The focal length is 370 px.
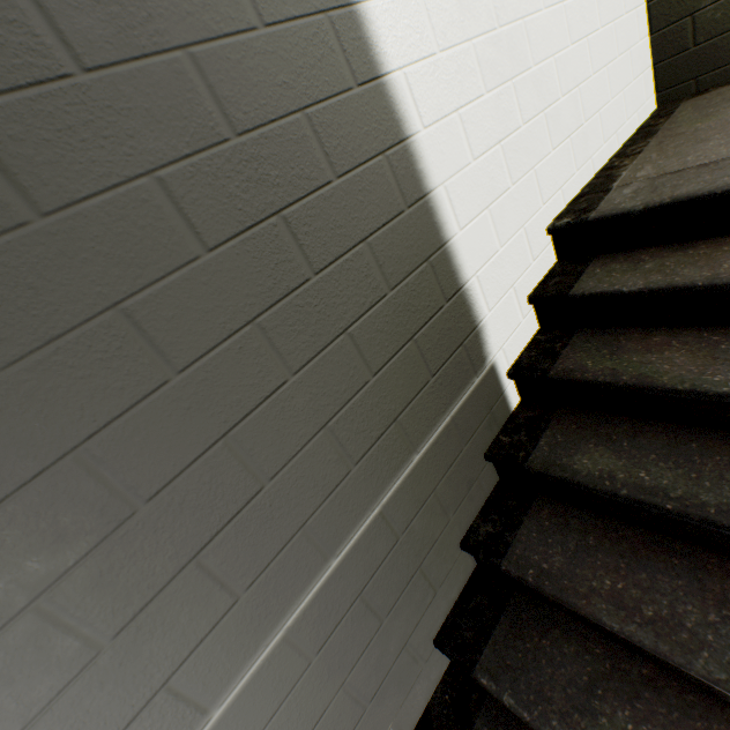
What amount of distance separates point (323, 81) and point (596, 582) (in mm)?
1577

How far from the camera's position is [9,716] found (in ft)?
2.04

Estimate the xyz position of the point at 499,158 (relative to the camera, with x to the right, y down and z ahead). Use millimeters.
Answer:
(511, -783, 1405)

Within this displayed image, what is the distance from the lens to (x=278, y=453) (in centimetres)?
90

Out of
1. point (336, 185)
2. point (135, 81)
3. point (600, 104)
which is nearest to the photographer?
point (135, 81)

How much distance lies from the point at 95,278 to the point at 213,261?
21 cm

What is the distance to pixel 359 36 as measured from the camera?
3.19ft

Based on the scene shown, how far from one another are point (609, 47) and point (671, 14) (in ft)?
2.36

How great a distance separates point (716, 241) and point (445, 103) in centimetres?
106

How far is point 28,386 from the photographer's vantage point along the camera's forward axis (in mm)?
609

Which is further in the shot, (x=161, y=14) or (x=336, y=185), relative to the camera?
(x=336, y=185)

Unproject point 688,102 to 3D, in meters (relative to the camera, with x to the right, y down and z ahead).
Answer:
(1.96, -1.59, 2.24)

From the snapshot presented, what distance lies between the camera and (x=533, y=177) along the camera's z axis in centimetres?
157

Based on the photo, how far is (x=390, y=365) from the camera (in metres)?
1.12

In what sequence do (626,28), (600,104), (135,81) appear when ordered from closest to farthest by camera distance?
(135,81) → (600,104) → (626,28)

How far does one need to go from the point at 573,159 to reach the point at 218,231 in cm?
181

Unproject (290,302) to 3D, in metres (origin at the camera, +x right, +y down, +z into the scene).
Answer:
(-0.18, -0.15, 0.90)

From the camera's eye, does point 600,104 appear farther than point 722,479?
Yes

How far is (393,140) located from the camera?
1.07 m

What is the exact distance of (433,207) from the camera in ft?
3.91

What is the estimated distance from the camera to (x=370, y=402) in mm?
1078

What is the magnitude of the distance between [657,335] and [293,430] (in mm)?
1297

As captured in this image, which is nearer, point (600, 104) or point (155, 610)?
point (155, 610)
